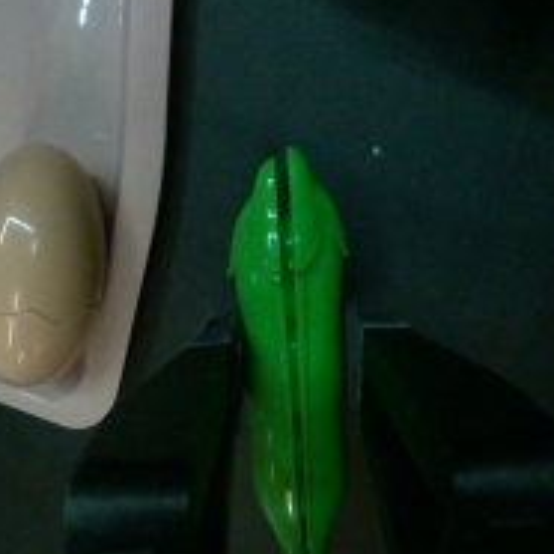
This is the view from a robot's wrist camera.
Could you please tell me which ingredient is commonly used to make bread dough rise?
Yeast
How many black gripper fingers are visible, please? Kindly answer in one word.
Two
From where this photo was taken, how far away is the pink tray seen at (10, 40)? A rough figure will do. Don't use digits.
fifteen centimetres
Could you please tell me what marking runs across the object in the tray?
A thin, jagged crack line
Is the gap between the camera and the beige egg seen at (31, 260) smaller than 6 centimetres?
no
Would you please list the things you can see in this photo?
A shiny green pod-shaped object between two black gripper fingers, and a beige egg in a pale pink tray, on a dark surface.
